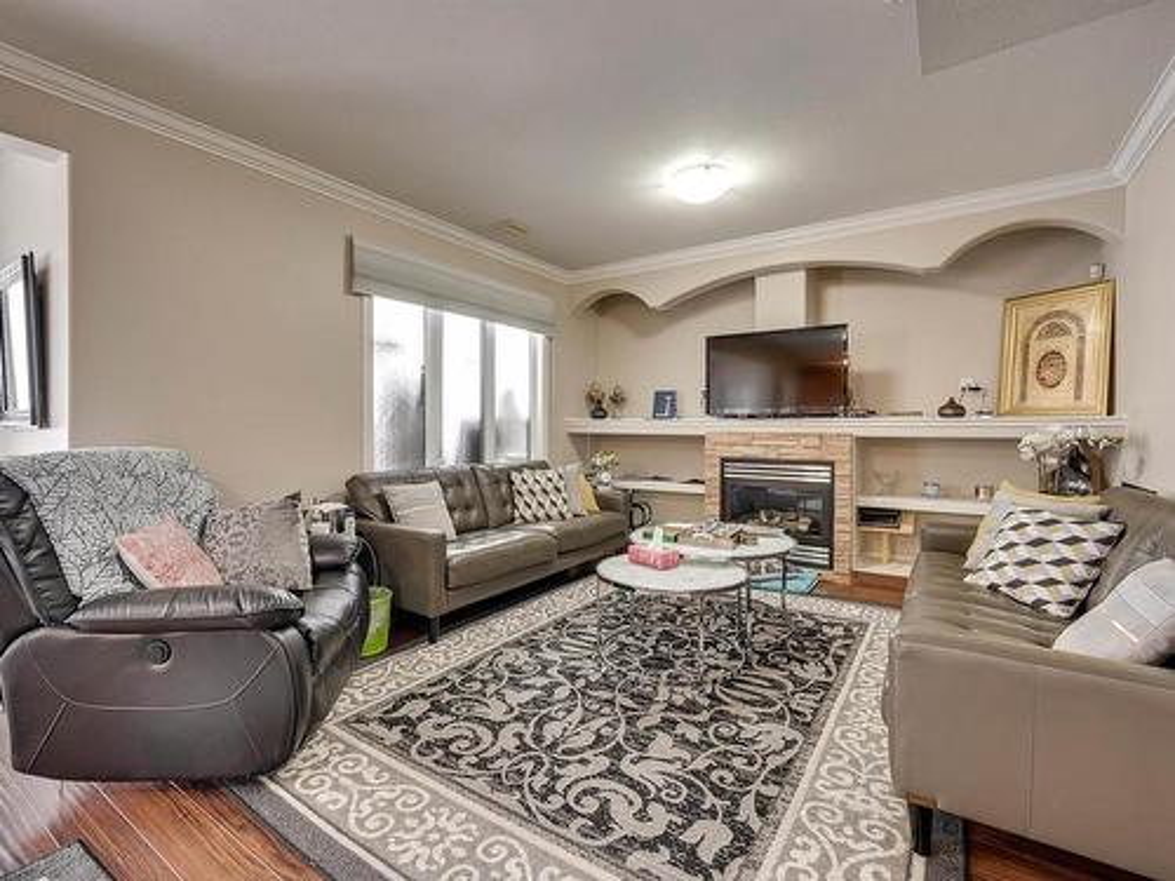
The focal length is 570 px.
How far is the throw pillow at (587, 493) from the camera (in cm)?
474.0
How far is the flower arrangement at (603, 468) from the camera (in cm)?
532.8
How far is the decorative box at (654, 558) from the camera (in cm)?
288.9
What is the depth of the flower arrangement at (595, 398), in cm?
600.8
